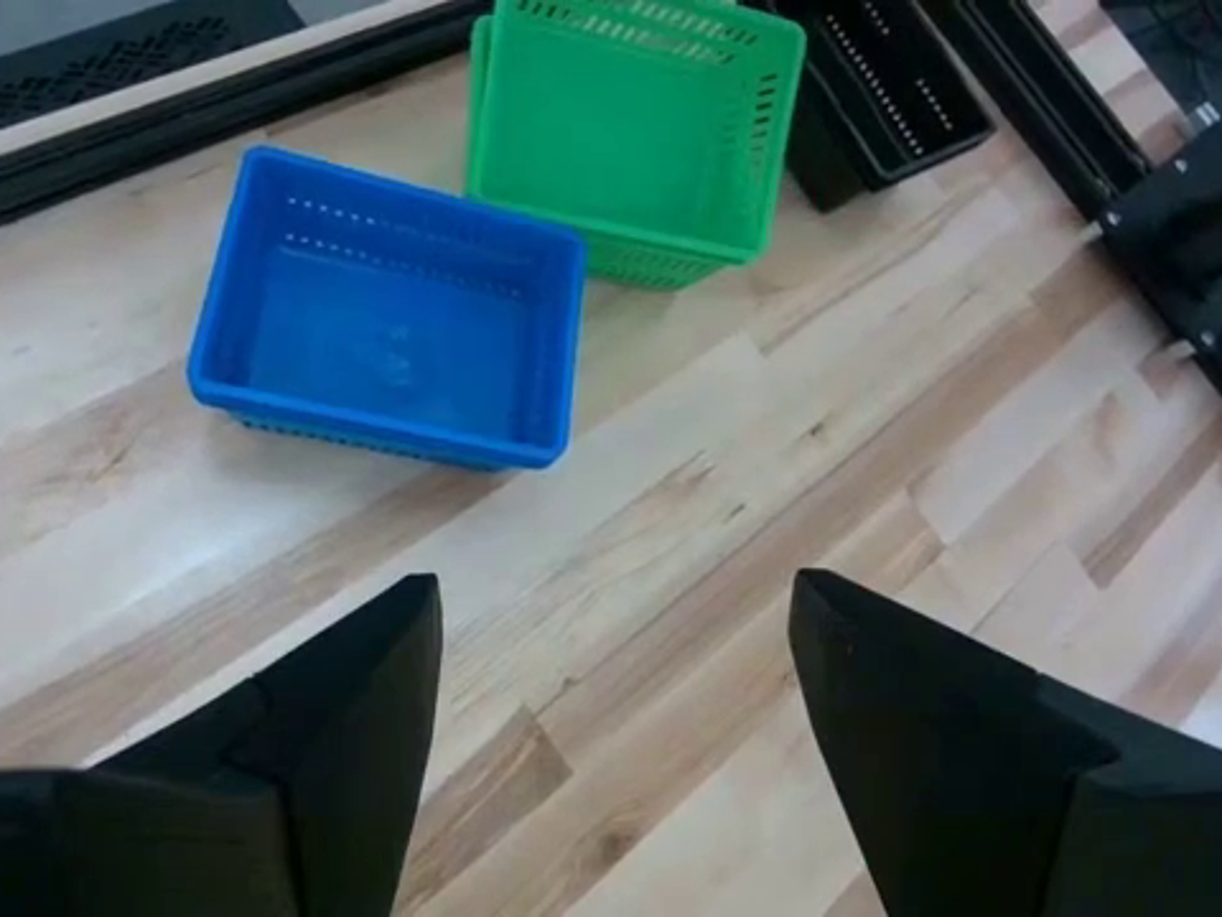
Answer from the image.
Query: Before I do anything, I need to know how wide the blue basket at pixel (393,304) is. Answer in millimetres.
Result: 152 mm
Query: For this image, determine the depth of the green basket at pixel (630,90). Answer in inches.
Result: 18.1 in
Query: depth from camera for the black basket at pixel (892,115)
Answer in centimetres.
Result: 54.7 cm
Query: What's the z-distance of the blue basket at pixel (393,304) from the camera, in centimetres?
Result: 41.3 cm
